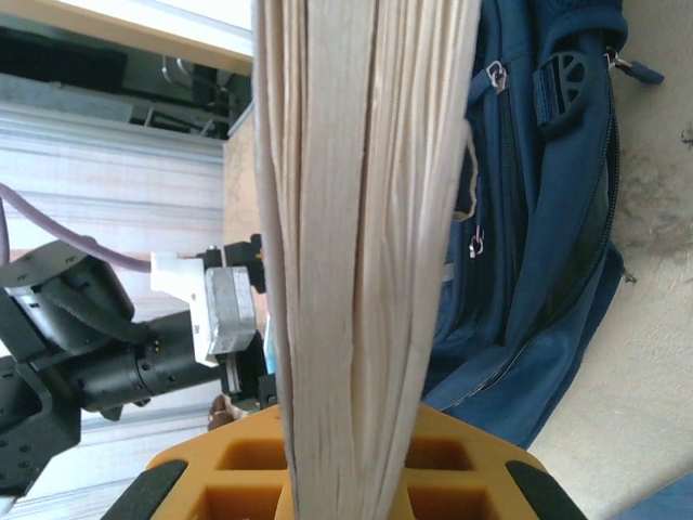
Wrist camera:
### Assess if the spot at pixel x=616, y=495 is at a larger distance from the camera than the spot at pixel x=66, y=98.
no

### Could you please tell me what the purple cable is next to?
A black robot arm

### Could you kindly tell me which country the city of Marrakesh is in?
Morocco

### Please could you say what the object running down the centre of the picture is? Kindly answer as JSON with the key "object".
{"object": "book"}

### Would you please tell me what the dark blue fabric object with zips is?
It is a backpack.

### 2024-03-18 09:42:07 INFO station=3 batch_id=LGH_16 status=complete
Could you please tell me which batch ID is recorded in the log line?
LGH_16

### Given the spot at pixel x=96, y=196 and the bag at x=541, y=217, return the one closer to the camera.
the bag at x=541, y=217

